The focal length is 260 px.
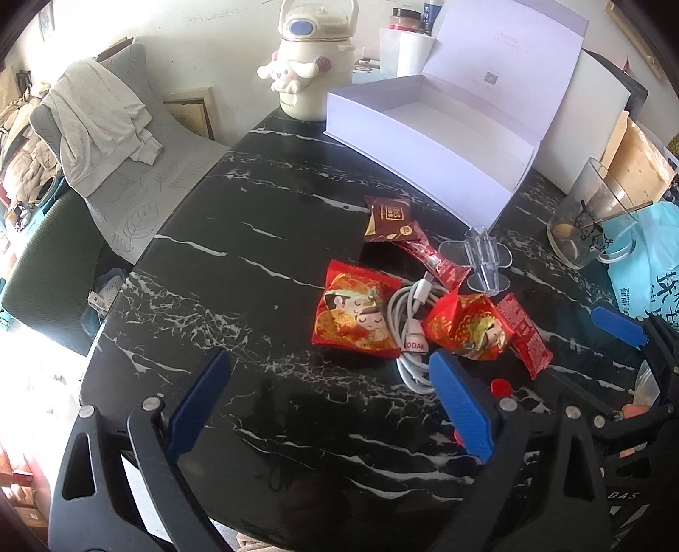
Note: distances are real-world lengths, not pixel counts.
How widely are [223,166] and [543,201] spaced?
16.25 inches

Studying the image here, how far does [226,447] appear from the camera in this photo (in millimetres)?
127

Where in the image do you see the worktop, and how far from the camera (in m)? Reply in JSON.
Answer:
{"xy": [255, 238], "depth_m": 0.207}

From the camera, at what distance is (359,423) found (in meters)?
0.140

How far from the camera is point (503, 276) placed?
182 mm

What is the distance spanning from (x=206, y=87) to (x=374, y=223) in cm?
84.6

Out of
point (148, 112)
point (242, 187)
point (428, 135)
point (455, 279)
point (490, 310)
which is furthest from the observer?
point (148, 112)

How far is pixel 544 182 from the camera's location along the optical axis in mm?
285

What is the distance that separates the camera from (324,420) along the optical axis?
0.461ft

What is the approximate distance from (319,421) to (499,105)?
444 millimetres

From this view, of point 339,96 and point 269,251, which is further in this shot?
point 339,96

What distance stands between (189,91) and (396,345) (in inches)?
38.75

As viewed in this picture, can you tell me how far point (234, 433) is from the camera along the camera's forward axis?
0.132 m

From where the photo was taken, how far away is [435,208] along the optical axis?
9.11 inches

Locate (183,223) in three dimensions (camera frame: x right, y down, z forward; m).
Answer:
(-0.138, -0.046, 0.214)

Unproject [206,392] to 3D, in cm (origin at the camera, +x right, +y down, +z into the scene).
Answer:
(-4.8, 4.6, 8.6)

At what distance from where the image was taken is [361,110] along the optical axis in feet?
0.746

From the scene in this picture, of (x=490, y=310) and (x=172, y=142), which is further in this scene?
(x=172, y=142)
